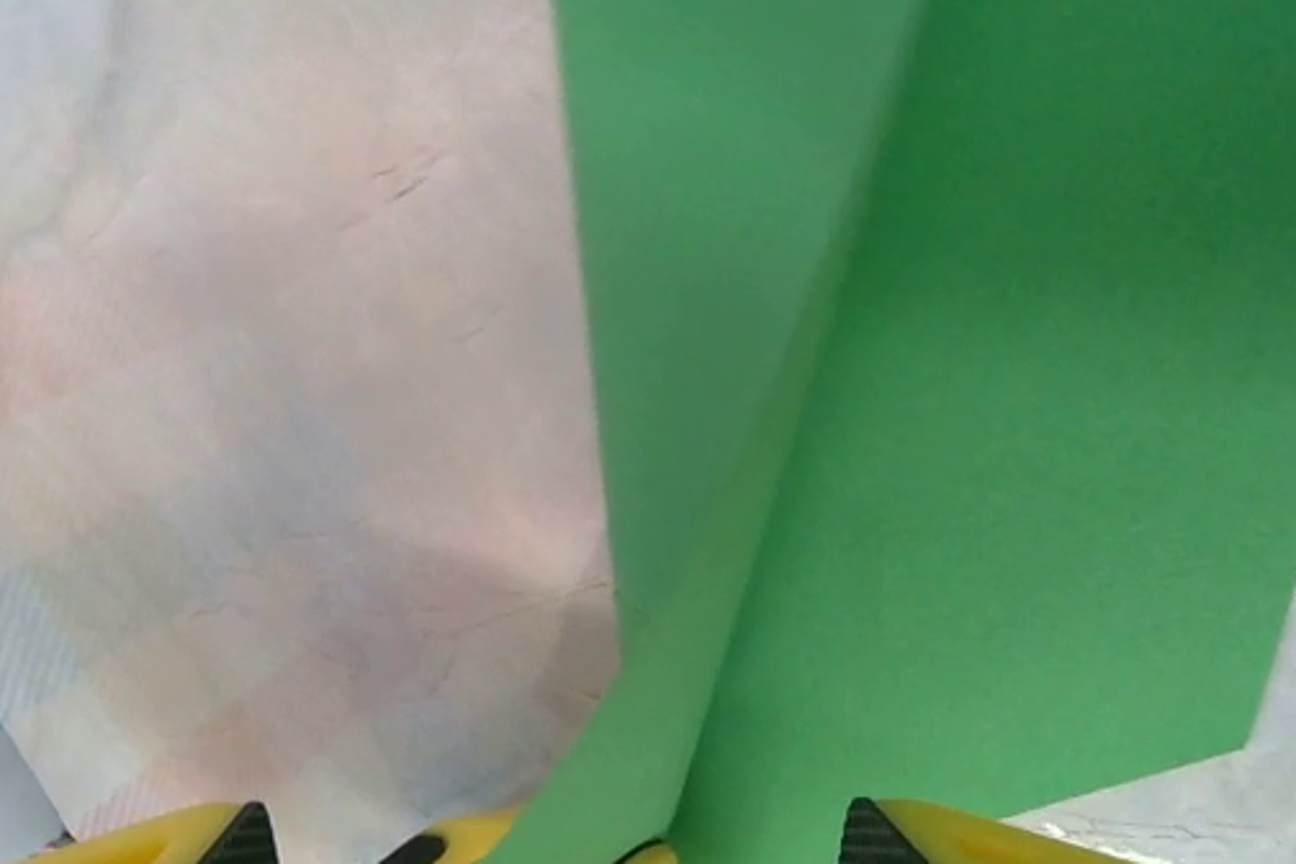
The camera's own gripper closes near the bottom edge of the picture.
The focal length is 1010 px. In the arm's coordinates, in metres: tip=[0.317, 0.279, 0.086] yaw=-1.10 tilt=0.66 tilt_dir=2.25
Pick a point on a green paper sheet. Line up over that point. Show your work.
Green paper sheet: pixel (978, 225)
Going straight down, the gripper lands at: (876, 480)
Gap right in the image ≈ 0.005 m
Gap up in the image ≈ 0.039 m
Image right, in the arm's axes = (cos(yaw), sin(yaw)) = (cos(-1.10), sin(-1.10)) = (0.454, -0.891)
Image up, in the arm's axes = (-sin(yaw), cos(yaw)) = (0.891, 0.454)
Move = gap right × image right + gap up × image up = 0.005 × (0.454, -0.891) + 0.039 × (0.891, 0.454) = (0.037, 0.013) m
New position = tip + move = (0.317, 0.279) + (0.037, 0.013) = (0.354, 0.292) m
Length of the move = √(0.037² + 0.013²) = 0.039 m
Lined up before the move (within 0.02 m)? 0.039 ≥ 0.02, so no
